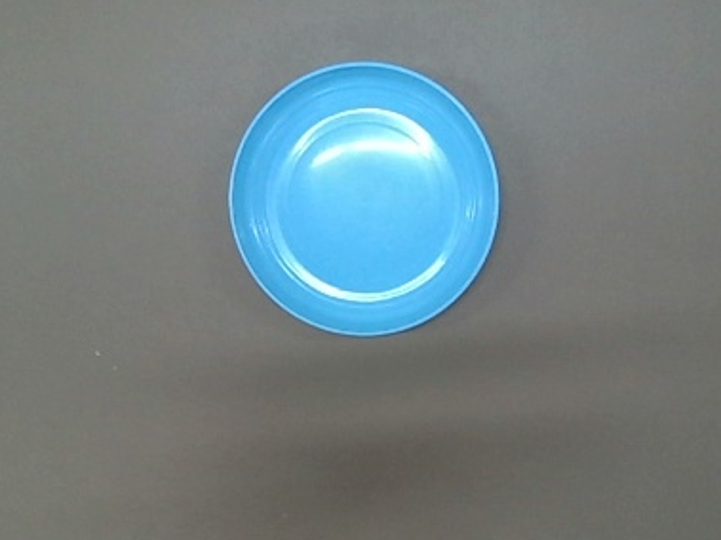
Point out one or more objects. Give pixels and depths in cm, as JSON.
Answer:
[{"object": "blue plate", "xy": [364, 198], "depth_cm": 55.8}]

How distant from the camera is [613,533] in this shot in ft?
1.897

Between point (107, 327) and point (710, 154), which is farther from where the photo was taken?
point (107, 327)

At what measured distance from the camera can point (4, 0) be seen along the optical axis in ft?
1.866

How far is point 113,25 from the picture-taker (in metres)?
0.565

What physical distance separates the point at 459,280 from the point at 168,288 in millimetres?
228

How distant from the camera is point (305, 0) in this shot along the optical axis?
1.817ft

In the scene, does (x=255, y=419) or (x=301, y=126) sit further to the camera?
(x=255, y=419)

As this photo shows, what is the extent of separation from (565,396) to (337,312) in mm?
190

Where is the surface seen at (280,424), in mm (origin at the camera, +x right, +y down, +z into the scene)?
(-64, 125, 589)

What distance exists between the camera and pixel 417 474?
0.585 m

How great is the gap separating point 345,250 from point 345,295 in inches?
1.36

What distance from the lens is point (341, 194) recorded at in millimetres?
558

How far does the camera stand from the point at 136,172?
0.576 meters

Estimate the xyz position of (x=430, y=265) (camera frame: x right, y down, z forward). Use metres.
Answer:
(0.053, -0.003, 0.558)

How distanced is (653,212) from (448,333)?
0.584 ft

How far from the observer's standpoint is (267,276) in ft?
1.829

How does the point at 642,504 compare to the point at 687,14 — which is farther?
the point at 642,504
